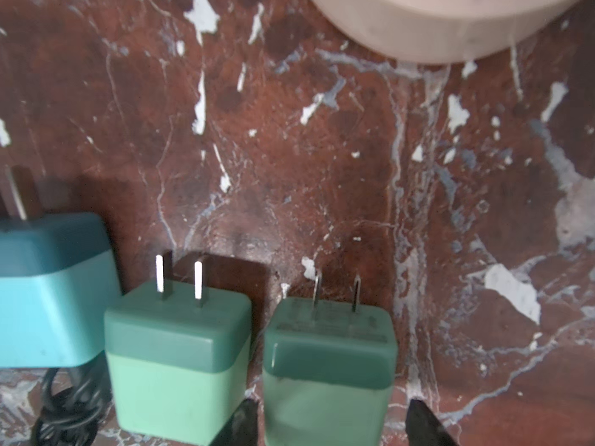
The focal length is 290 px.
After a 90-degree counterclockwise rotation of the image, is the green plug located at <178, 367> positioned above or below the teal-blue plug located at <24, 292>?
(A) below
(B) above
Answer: B
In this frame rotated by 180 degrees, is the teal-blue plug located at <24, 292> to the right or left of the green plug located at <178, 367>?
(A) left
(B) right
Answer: B
